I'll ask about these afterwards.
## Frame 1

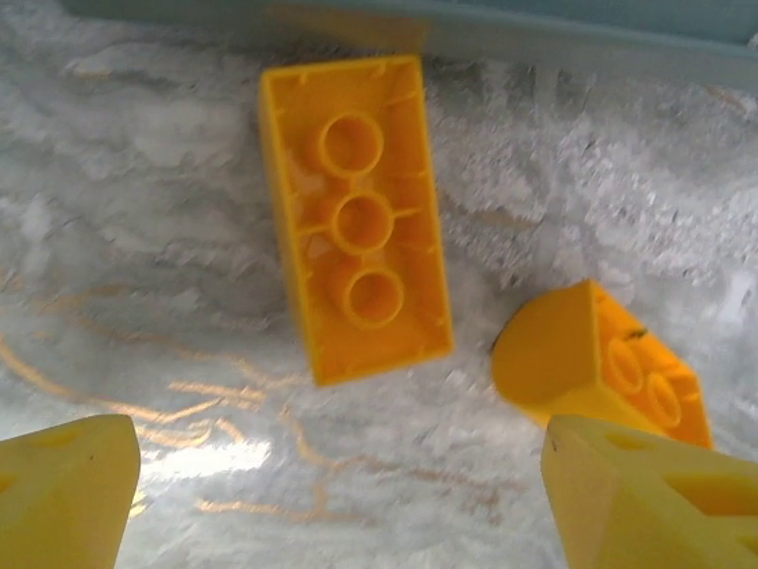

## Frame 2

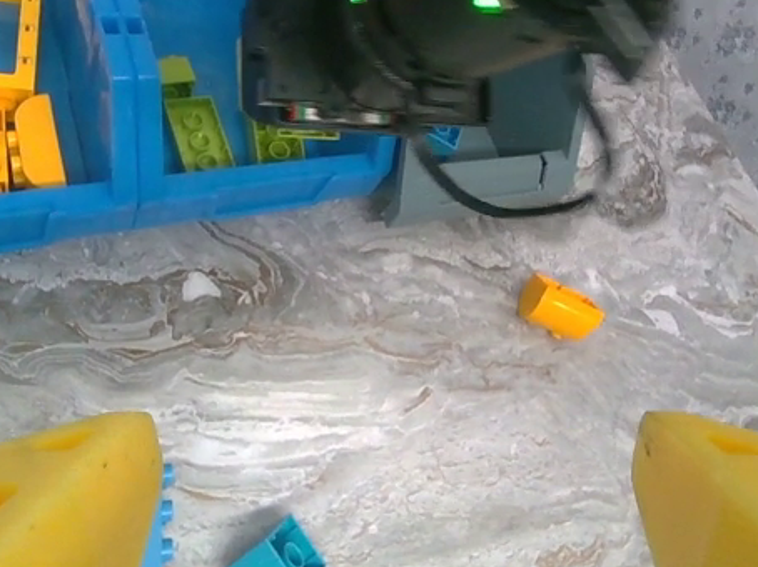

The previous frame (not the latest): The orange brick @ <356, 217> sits 1.8 inches from the gripper's fingertips.
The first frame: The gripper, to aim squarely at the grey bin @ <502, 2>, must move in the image up.
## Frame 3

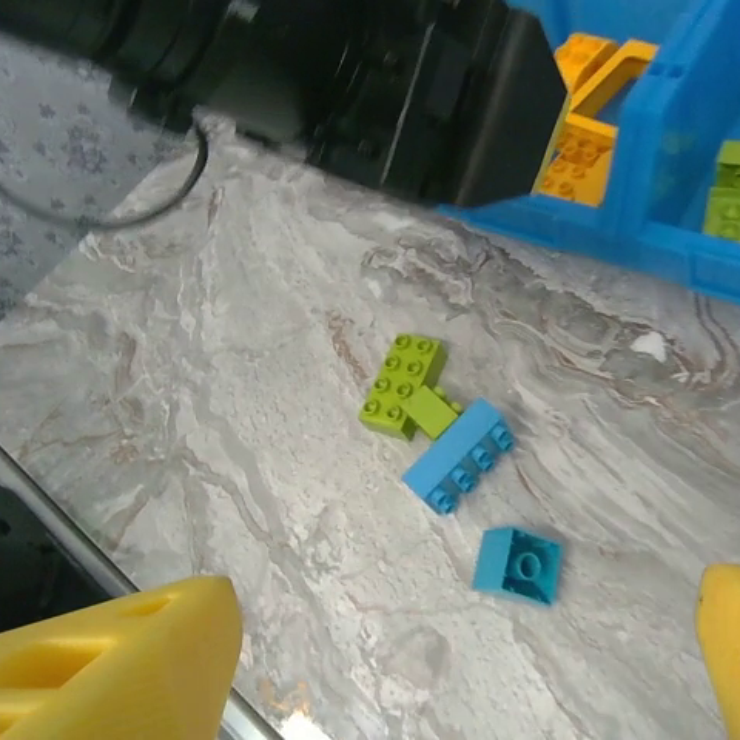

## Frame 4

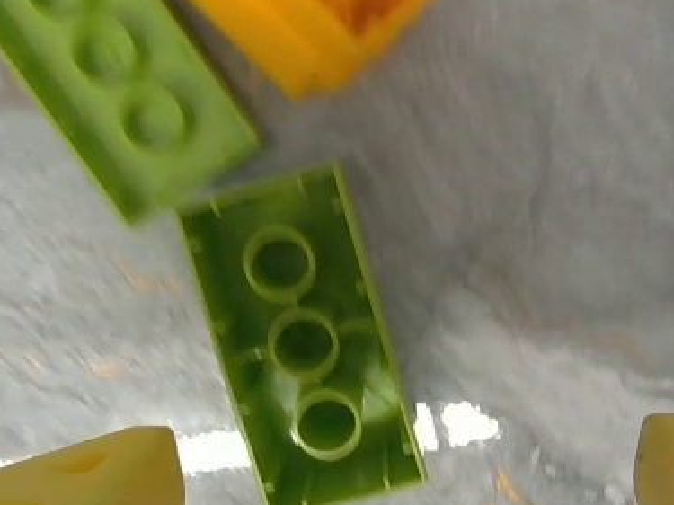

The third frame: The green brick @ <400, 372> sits 11.4 inches from the gripper's fingertips.
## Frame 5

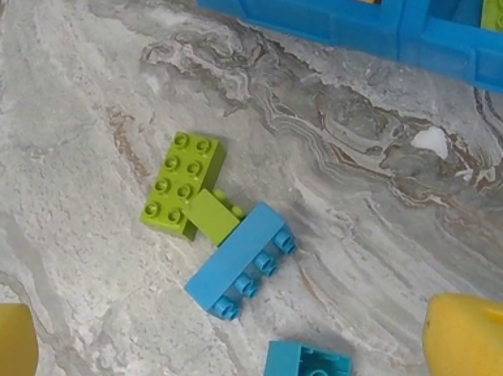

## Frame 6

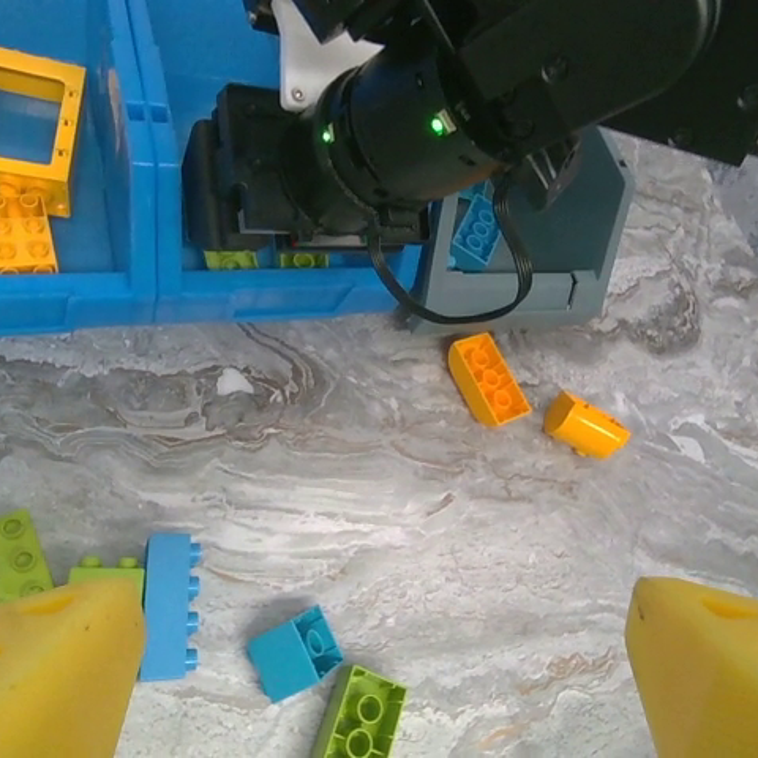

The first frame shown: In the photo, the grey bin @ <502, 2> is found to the right of the gripper.
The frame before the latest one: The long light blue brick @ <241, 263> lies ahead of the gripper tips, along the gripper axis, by 5.7 inches.
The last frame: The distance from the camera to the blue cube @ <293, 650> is 11.6 inches.
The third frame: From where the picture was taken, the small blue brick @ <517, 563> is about 11.7 inches away.
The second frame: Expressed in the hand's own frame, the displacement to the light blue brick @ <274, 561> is 2.1 inches left, 8.1 inches down and 5.1 inches forward.
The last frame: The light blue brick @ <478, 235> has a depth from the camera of 18.5 inches.
